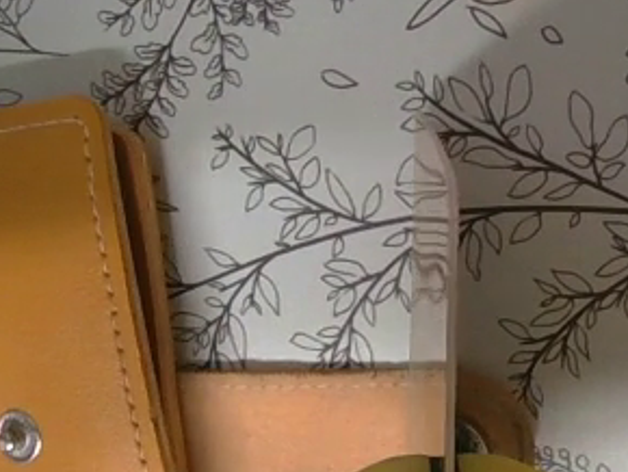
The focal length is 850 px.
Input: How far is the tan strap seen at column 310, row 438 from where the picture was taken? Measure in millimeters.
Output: about 140 mm
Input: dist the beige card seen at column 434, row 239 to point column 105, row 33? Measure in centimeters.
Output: about 6.4 cm
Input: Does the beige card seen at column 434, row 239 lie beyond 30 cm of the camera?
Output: no
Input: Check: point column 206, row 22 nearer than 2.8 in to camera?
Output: no
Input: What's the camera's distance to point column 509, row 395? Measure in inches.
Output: about 5.0 in
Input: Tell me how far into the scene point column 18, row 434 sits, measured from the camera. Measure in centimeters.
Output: about 14.7 cm
